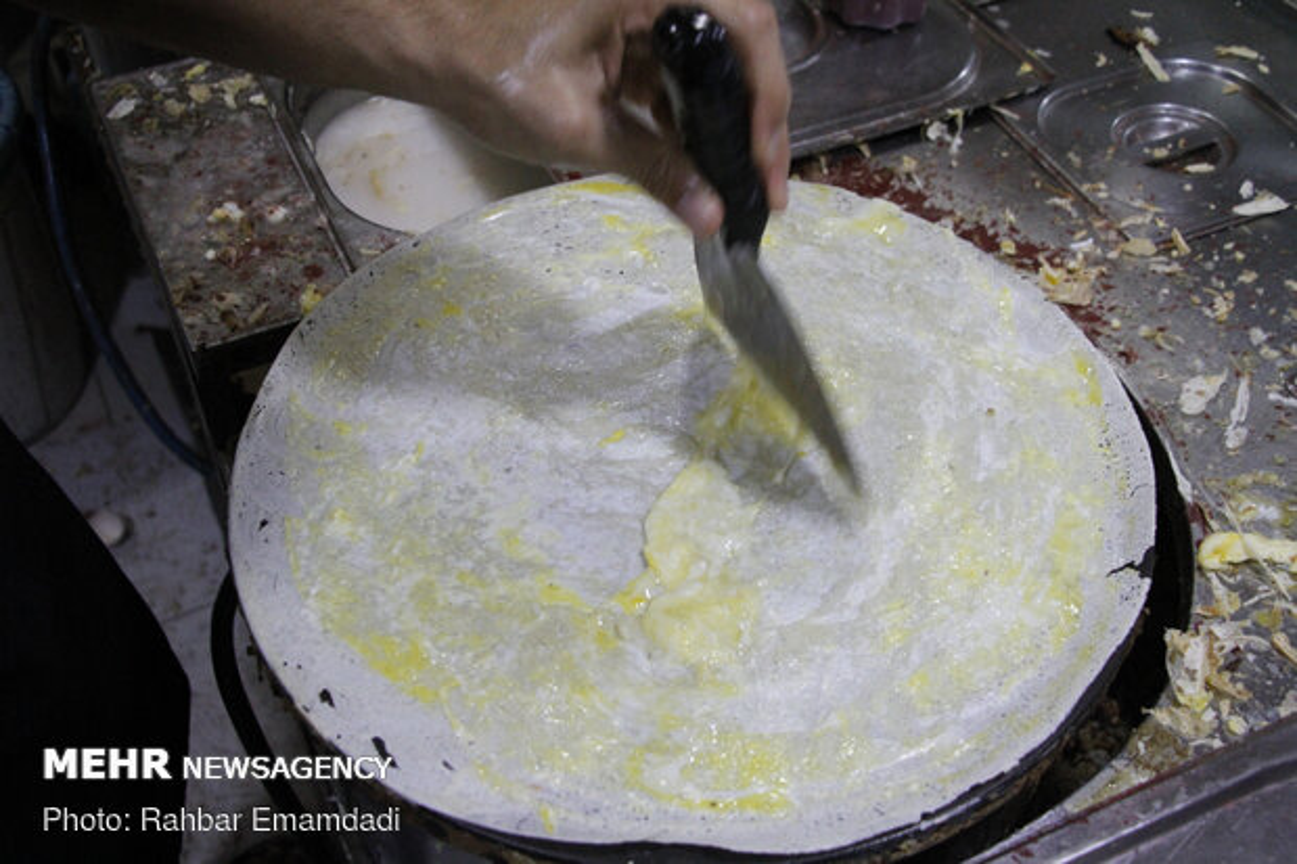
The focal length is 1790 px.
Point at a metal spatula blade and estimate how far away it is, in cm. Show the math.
Pixel: (768, 339)
Edges: (706, 241), (858, 486)
Apparent span = sqrt((858 - 706)^2 + (486 - 241)^2) = 288 px
Physical span ≈ 13.2 cm
Distance = focal length * physical span / apparent span = 1790 * 13.2 / 288 = 82.0 cm
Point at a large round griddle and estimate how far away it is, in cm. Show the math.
Pixel: (639, 419)
Edges: (231, 513), (1147, 544)
Apparent span = sqrt((1147 - 231)^2 + (544 - 513)^2) = 917 px
Physical span ≈ 41.4 cm
Distance = focal length * physical span / apparent span = 1790 * 41.4 / 917 = 80.8 cm
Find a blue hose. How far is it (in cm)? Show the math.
Pixel: (70, 260)
Edges: (36, 26), (203, 473)
Apparent span = sqrt((203 - 36)^2 + (473 - 26)^2) = 477 px
Physical span ≈ 35.8 cm
Distance = focal length * physical span / apparent span = 1790 * 35.8 / 477 = 134.3 cm
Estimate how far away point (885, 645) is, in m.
0.77
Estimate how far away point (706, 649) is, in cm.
77.1
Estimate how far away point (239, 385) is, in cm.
97.1
